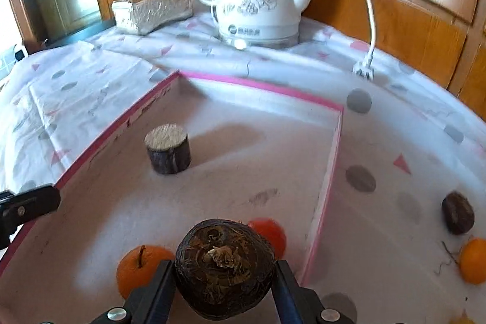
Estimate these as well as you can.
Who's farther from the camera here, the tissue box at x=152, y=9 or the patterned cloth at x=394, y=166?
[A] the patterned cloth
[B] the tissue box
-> B
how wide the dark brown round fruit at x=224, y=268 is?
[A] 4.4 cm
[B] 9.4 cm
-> A
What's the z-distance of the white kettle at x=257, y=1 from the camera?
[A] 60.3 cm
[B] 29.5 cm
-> B
